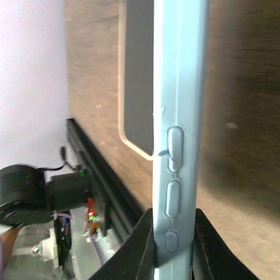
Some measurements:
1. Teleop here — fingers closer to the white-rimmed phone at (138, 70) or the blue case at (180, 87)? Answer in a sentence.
Measured against the white-rimmed phone at (138, 70) and the blue case at (180, 87), the gripper tips sit closer to the blue case.
